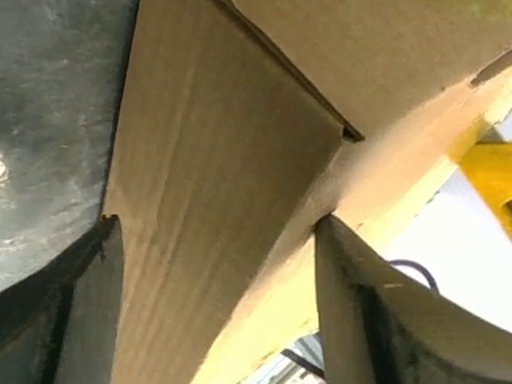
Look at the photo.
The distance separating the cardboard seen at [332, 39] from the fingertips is 0.065 m.
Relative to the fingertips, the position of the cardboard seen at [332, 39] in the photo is higher.
